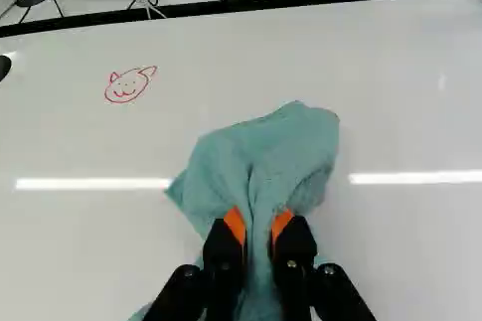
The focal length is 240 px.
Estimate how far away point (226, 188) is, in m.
0.162
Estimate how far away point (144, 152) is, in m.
0.287
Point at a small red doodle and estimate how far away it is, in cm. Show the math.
Pixel: (124, 86)
Opposite edges: (105, 90), (149, 82)
Size in pixels = sqrt((149 - 105)^2 + (90 - 82)^2) = 45 px
Real size: about 6.5 cm
Depth = focal length * real size / size in pixels = 240 * 6.5 / 45 = 34.7 cm
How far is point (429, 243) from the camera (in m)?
0.219
